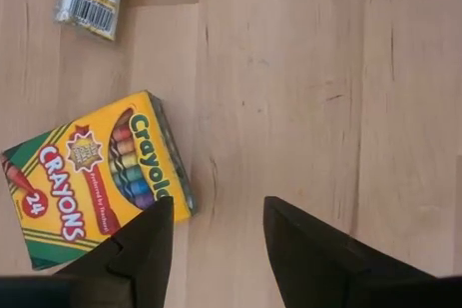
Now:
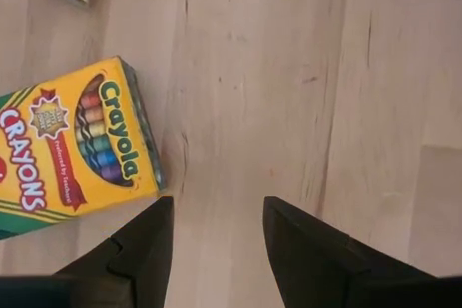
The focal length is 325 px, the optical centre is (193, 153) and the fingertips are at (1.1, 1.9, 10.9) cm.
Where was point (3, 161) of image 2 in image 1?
[44, 195]
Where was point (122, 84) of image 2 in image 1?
[150, 116]
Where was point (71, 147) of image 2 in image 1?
[106, 178]
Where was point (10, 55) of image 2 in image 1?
[46, 94]
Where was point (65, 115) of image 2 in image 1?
[99, 148]
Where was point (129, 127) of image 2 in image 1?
[159, 157]
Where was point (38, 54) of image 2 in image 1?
[71, 92]
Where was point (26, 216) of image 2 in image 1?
[67, 246]
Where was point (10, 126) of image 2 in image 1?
[49, 162]
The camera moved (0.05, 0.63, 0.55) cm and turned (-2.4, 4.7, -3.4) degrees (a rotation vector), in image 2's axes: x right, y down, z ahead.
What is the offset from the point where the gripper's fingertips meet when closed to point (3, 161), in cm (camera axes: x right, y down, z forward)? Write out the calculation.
Match in image 1: (44, 195)
Lens distortion: small
Corrected for the turn = (44, 195) rotated by (2.4, -4.7, 3.4) degrees = (9, 173)
Shift in y = 173 - 161 = 12 px
Pixels from centre = 173 - 153 = 20 px
Depth = (focal length * move down - pixels from centre * move ahead) / shift = (325 * 0.63 - 20 * 0.55) / 12 = (204.75 - 11) / 12 = 193.75 / 12 = 16.1 cm
Right of the camera = (x - centre x) * depth / focal length = (3 - 193) * 16.1 / 325 = -9.4 cm
Down from the camera = (y - centre y) * depth / focal length = (161 - 153) * 16.1 / 325 = 0.4 cm
Offset = (right, down, depth) - fingertips = (-9.4, 0.4, 16.1) - (1.1, 1.9, 10.9) = (-10.5, -1.5, 5.2) cm
Between the fingers? no
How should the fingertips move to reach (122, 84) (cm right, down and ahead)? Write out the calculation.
Match in image 1: (150, 116)
Lens distortion: small
Corrected for the turn = (150, 116) rotated by (2.4, -4.7, 3.4) degrees = (125, 98)
Shift in y = 98 - 84 = 14 px
Pixels from centre = 98 - 153 = -55 px
Depth = (focal length * move down - pixels from centre * move ahead) / shift = (325 * 0.63 - (-55) * 0.55) / 14 = (204.75 - (-30.25)) / 14 = 235 / 14 = 16.8 cm
Right of the camera = (x - centre x) * depth / focal length = (122 - 193) * 16.8 / 325 = -3.7 cm
Down from the camera = (y - centre y) * depth / focal length = (84 - 153) * 16.8 / 325 = -3.6 cm
Offset = (right, down, depth) - fingertips = (-3.7, -3.6, 16.8) - (1.1, 1.9, 10.9) = (-4.8, -5.5, 5.9) cm
Between the fingers? no
